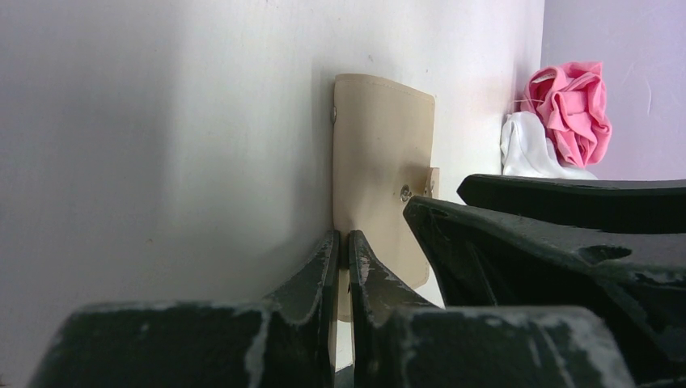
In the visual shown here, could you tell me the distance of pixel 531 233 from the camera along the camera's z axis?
95 millimetres

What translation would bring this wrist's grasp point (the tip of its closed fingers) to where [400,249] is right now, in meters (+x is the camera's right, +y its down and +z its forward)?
(0.028, 0.008, 0.024)

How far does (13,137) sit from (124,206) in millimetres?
24

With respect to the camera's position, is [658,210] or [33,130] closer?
[33,130]

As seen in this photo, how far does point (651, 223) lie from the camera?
0.103 metres

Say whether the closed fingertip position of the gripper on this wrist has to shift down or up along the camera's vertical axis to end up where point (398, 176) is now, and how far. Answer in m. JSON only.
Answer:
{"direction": "up", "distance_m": 0.027}

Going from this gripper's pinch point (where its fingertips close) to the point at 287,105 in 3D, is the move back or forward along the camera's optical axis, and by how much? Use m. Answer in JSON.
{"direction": "back", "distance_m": 0.023}

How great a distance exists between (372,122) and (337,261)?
6.5 cm

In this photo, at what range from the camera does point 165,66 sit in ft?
0.295

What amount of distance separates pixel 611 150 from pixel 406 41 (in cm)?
59.7

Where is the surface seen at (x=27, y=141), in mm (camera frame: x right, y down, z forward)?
(-64, -11, 69)

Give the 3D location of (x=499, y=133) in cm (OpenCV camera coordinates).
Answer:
(16.9, -6.9, 39.0)

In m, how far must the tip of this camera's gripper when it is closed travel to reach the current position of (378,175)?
0.032

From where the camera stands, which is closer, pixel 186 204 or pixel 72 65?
pixel 72 65

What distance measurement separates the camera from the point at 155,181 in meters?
0.089

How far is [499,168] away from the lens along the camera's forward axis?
39.9 centimetres

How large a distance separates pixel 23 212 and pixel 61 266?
0.013 meters

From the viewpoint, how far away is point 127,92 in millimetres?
83

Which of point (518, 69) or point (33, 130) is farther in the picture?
point (518, 69)

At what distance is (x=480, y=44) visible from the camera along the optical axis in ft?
1.048

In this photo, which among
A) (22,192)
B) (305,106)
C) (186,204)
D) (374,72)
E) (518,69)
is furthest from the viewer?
(518,69)

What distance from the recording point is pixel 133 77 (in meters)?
0.084

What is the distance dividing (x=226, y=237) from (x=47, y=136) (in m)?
0.051

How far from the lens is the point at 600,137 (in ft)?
1.488

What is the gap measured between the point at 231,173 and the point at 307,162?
35 mm

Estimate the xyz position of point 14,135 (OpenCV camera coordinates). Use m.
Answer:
(-0.065, -0.012, 0.067)

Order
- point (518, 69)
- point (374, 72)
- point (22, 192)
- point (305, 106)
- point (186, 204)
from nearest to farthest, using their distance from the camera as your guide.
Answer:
1. point (22, 192)
2. point (186, 204)
3. point (305, 106)
4. point (374, 72)
5. point (518, 69)
